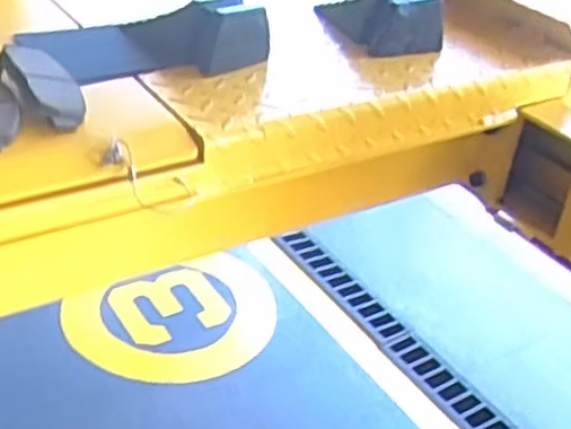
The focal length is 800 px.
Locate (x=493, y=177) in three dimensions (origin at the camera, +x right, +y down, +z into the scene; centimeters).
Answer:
(26.4, -4.6, 102.0)

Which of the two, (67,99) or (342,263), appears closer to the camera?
(67,99)

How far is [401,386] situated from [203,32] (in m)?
1.461

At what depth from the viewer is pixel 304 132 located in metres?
0.801

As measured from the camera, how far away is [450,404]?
2.032 metres

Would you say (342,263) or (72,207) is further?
(342,263)

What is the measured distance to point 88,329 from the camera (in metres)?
2.200

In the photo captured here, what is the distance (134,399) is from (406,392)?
27.93 inches

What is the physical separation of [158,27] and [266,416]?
1333 mm

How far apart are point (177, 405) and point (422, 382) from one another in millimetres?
647

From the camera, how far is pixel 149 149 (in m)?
0.734

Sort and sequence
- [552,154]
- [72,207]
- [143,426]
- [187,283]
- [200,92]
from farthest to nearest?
1. [187,283]
2. [143,426]
3. [552,154]
4. [200,92]
5. [72,207]

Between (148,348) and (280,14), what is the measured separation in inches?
47.48

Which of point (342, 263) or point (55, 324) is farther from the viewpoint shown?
point (342, 263)

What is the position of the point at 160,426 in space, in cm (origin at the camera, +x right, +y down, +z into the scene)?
(-31.4, 53.2, 197.9)

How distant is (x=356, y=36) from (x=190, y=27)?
221mm

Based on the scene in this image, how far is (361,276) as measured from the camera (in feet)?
8.048

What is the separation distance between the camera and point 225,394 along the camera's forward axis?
6.834 ft

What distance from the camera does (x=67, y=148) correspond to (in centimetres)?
69.5

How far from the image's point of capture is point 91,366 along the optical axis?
205.0 centimetres

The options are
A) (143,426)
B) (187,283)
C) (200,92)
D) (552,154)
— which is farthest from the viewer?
(187,283)

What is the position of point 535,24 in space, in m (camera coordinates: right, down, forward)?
(0.330, -0.251, 1.071)

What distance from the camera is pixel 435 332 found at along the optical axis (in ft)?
8.410
